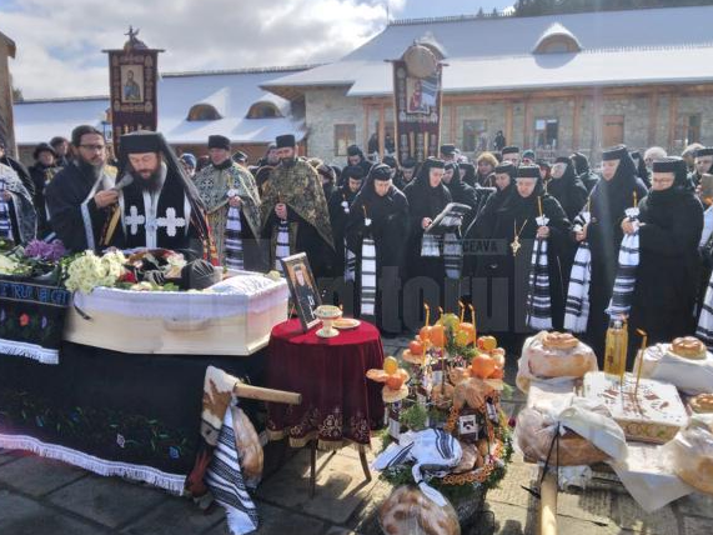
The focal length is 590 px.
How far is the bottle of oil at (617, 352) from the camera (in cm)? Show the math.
Endpoints: (618, 319), (614, 376)
Real size ≈ 30.6 cm
Size in the image = √((618 − 614)² + (376 − 319)²) = 57 px
Depth = focal length × real size / size in the image = 590 × 30.6 / 57 = 316.7 cm
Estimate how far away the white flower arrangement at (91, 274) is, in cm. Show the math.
Endpoints: (66, 272), (126, 270)
Real size ≈ 37.6 cm
Size in the image = √((126 − 66)² + (272 − 270)²) = 60 px
Depth = focal length × real size / size in the image = 590 × 37.6 / 60 = 369.7 cm
